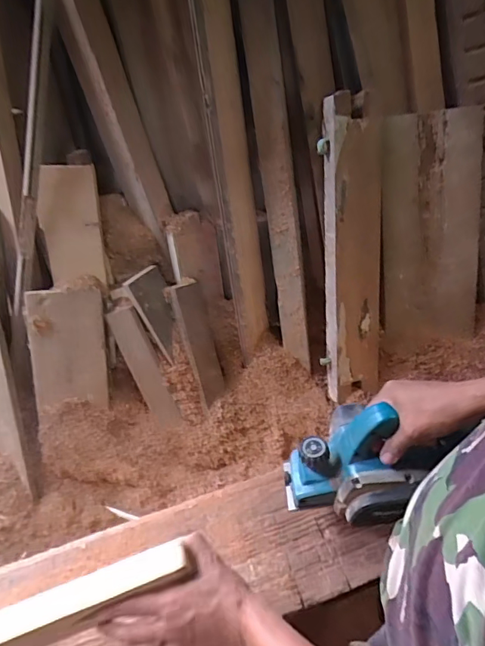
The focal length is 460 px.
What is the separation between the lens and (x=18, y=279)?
49.43 inches

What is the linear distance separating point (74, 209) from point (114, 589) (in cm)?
88.1

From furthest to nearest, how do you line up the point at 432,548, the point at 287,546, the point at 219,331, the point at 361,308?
1. the point at 219,331
2. the point at 361,308
3. the point at 287,546
4. the point at 432,548

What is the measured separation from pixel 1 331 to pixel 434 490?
117.4cm

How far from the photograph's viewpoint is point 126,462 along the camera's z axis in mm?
1305

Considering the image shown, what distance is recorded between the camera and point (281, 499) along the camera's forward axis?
0.73 metres

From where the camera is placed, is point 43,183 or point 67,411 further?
point 67,411

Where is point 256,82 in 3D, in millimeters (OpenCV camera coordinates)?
(35, -584, 1094)

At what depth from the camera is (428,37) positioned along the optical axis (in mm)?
1117

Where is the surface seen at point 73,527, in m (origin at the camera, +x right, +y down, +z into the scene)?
(-0.457, 0.552, 1.259)

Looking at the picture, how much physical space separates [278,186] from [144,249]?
0.41 meters

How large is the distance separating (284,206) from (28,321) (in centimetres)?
74.1

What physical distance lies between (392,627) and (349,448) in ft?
0.71

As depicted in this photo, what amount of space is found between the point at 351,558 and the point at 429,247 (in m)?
0.88

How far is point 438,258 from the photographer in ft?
4.19

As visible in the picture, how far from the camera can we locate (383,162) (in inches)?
44.40

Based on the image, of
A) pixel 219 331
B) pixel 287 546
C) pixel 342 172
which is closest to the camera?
pixel 287 546

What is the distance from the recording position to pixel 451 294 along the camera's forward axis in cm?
132.8

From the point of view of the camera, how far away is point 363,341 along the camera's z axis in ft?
4.08

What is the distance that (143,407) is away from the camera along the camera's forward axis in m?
1.33

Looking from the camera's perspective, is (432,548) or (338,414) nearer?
(432,548)

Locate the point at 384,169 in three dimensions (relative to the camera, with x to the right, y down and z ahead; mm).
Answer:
(357, -386, 1139)

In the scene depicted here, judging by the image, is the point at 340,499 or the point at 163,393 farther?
the point at 163,393
